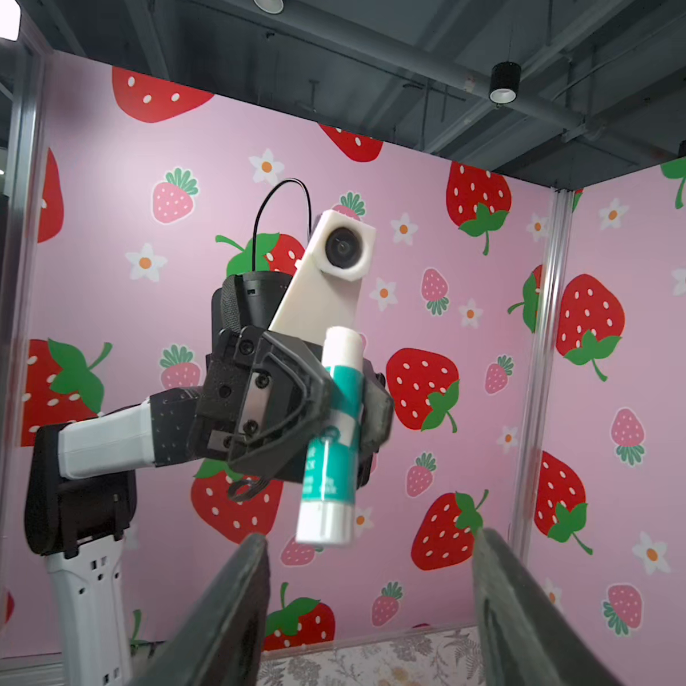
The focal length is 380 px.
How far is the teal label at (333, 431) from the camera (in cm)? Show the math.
Real span ~ 5.1 cm
Opposite edges: (328, 499), (339, 365)
Span in pixels = sqrt((339 - 328)**2 + (499 - 365)**2) = 134 px
Depth = focal length * real span / span in pixels = 380 * 5.1 / 134 = 14.5 cm
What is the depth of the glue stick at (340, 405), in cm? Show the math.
Real span ~ 8.2 cm
Opposite edges: (322, 545), (350, 329)
Span in pixels = sqrt((350 - 322)**2 + (545 - 329)**2) = 218 px
Depth = focal length * real span / span in pixels = 380 * 8.2 / 218 = 14.3 cm
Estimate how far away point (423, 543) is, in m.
0.830
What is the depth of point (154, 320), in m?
0.641
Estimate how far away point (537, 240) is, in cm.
87.6
